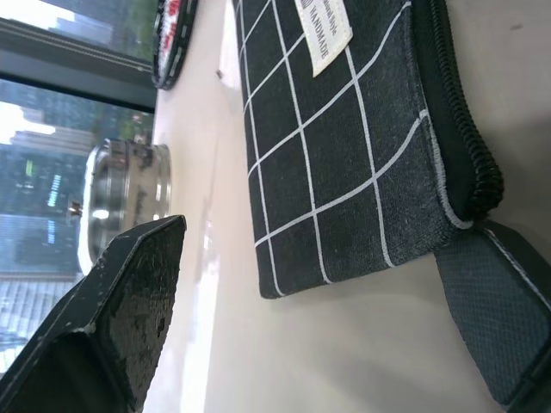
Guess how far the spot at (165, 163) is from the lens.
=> Looks like 43.9 centimeters.
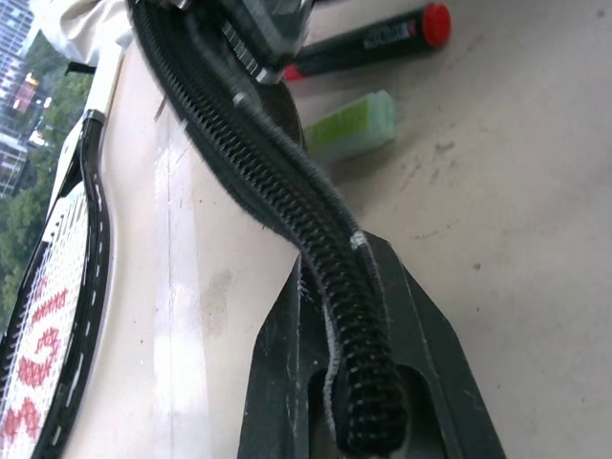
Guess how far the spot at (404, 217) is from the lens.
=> Looks like 13.6 centimeters.
